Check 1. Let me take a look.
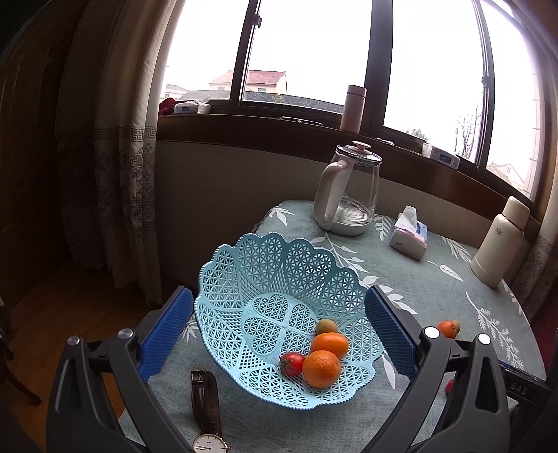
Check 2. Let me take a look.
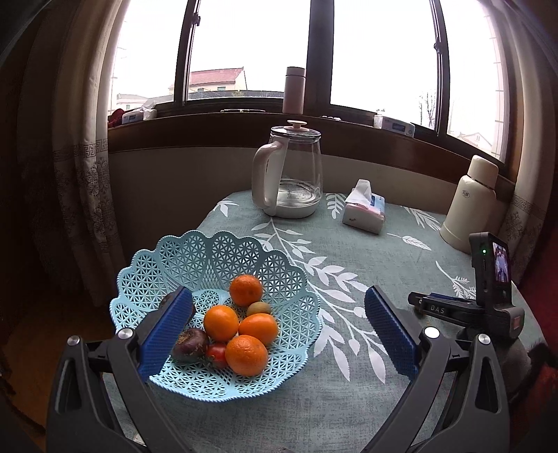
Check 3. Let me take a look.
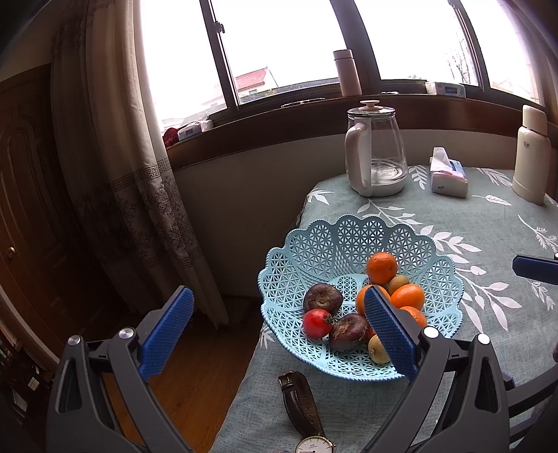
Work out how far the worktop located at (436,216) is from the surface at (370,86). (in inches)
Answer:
Just about 22.5 inches.
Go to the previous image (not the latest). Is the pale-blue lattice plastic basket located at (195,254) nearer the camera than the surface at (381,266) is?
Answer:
Yes
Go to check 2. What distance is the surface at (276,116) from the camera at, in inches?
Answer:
I'd estimate 23.1 inches.
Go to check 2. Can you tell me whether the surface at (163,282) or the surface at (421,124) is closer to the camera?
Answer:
It looks like the surface at (163,282) is nearer.
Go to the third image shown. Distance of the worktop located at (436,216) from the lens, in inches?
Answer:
Somewhere near 12.3 inches.
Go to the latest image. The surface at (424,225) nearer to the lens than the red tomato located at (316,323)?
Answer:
No
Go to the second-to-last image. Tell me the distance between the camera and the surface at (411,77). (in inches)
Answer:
Roughly 23.1 inches.
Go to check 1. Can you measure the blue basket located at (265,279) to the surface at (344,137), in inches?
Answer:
About 20.6 inches apart.
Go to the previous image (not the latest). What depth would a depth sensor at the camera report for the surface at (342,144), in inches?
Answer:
Close to 24.2 inches.
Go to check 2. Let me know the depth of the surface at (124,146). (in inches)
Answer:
25.9 inches or so.
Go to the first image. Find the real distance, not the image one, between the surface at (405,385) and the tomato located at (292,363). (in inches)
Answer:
Estimated: 6.2 inches.
